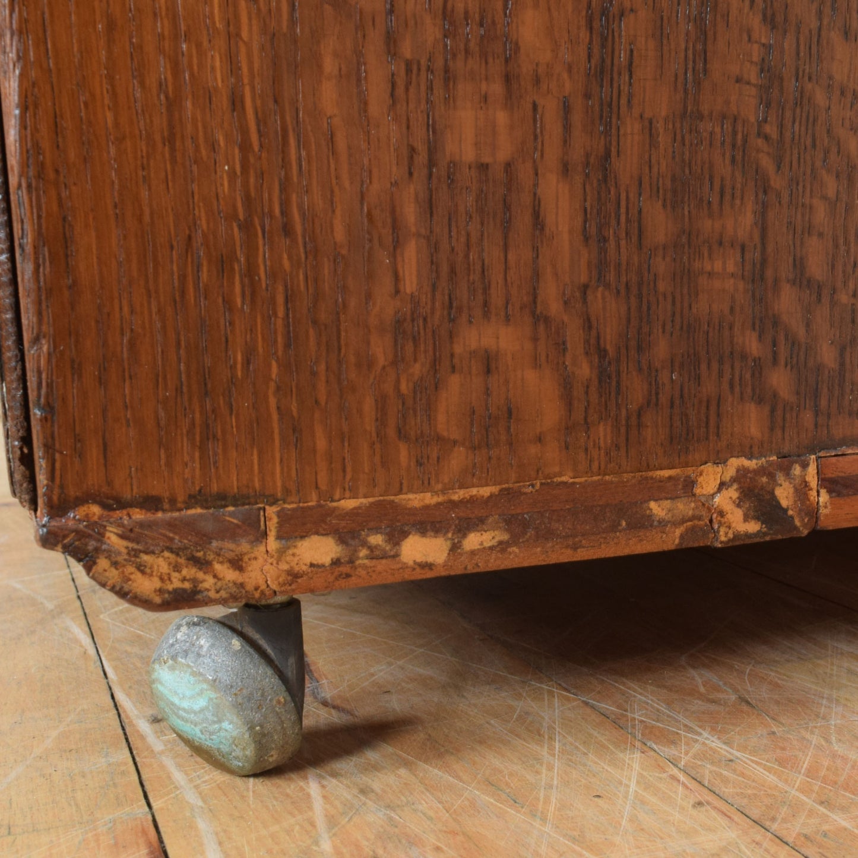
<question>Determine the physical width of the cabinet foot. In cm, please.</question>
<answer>4.5 centimetres</answer>
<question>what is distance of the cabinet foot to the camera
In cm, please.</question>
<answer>42.6 centimetres</answer>
